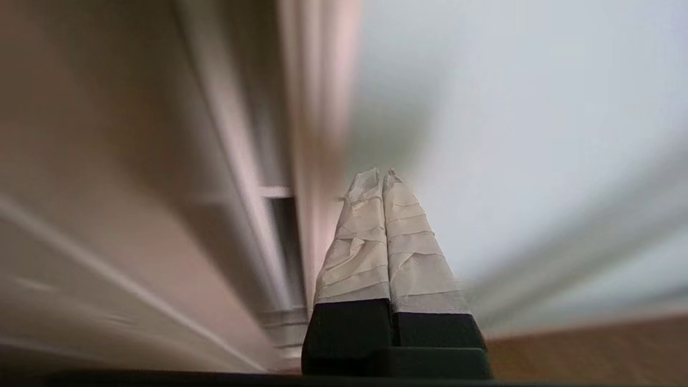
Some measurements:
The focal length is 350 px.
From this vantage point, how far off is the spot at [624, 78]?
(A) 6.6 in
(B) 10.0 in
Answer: (A)
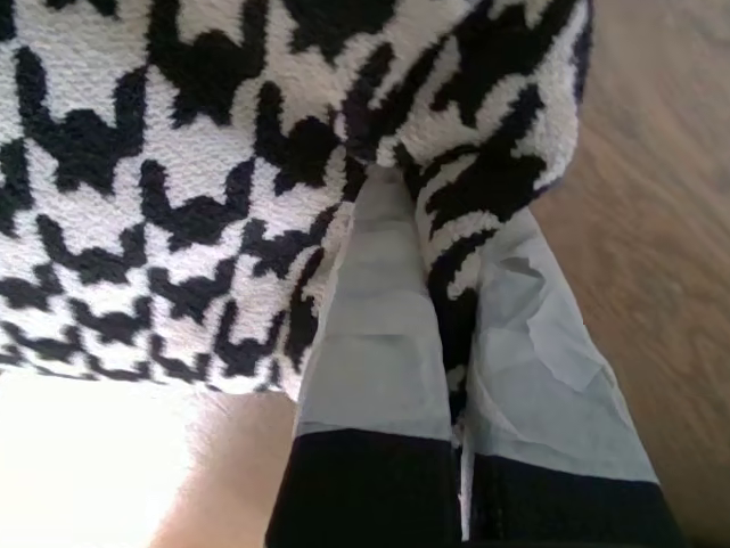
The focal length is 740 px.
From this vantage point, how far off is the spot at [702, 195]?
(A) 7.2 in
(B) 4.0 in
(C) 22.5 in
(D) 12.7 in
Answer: (D)
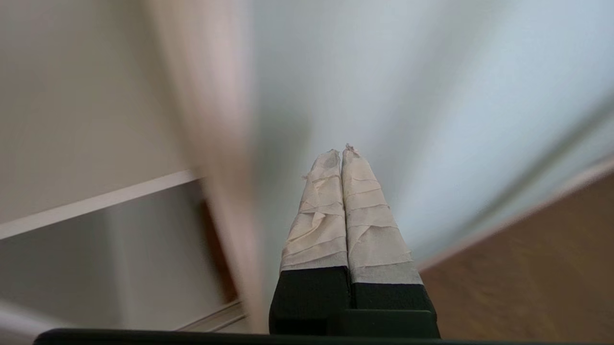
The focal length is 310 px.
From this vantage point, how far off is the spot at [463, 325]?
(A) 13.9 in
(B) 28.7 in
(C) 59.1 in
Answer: (B)
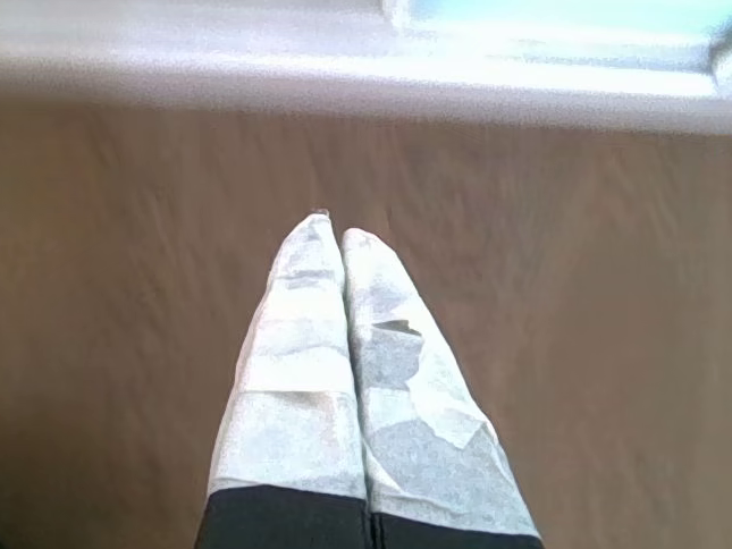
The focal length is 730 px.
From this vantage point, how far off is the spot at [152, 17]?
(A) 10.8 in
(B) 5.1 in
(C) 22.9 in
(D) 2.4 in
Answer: (C)
